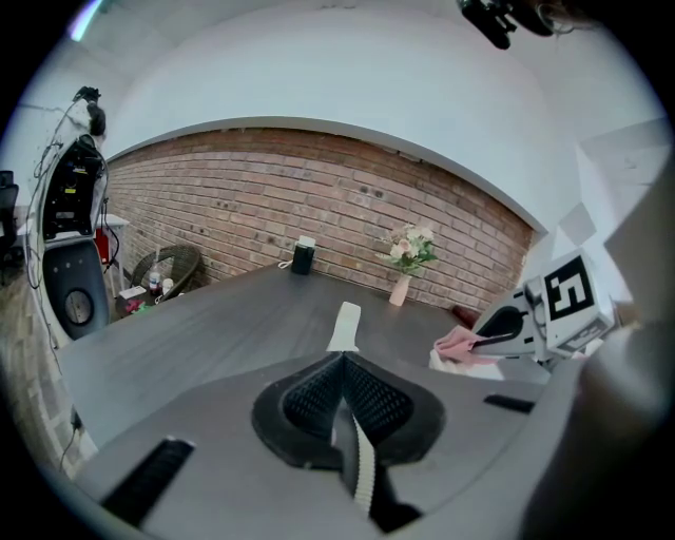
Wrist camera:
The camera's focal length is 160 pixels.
The z-distance from the camera to the handset at <345, 325> is 32.7 cm.
The scene depth at point <328, 254> is 76.5 cm.
The vector from the handset at <345, 325> to point <278, 362> has a length of 15.8 cm.
The depth of point <456, 224> is 69.2 cm.
The distance between the lens and point <378, 160> is 66.5 cm.
Of the two, point <365, 220> and point <278, 362>, the farther is point <365, 220>.
The photo places point <306, 209> at a depth of 73.3 cm.
The photo places point <470, 205> at a depth of 66.4 cm.
